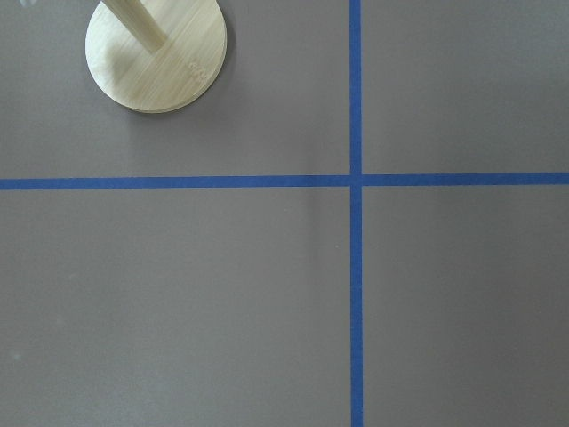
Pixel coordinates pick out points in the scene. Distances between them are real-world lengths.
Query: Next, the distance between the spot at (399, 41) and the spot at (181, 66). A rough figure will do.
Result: 192 mm
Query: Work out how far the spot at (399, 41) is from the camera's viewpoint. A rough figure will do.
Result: 359 mm
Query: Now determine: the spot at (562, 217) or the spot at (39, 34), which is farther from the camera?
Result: The spot at (39, 34)
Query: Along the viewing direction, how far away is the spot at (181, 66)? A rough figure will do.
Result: 364 mm
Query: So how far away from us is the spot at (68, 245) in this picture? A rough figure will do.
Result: 379 mm
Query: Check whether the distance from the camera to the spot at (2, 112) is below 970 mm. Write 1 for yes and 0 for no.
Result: 1
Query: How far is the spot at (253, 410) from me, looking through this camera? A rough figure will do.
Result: 354 mm
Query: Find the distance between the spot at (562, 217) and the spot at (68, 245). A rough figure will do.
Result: 429 mm
